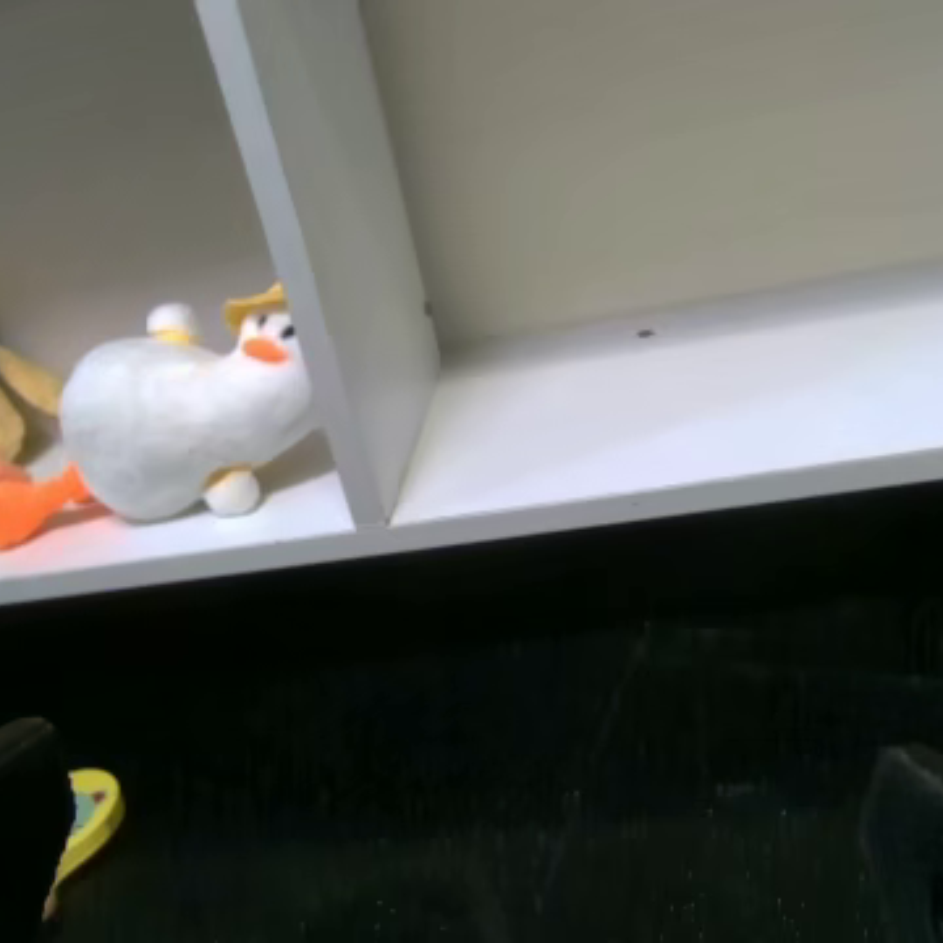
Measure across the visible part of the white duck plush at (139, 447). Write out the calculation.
Real span ≈ 7.4 cm
Edge pixels: (122, 341), (152, 520)
Span in the image = √((152 - 122)² + (520 - 341)²) = 181 px
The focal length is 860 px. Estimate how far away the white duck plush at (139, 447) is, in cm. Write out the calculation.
Distance from the camera = focal length · real span / span in the image = 860 · 7.4 / 181 = 35.2 cm
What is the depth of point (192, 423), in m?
0.335
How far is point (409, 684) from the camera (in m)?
0.374
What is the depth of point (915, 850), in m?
0.087
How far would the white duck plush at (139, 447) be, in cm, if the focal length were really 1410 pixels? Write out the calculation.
Distance from the camera = focal length · real span / span in the image = 1410 · 7.4 / 181 = 57.6 cm
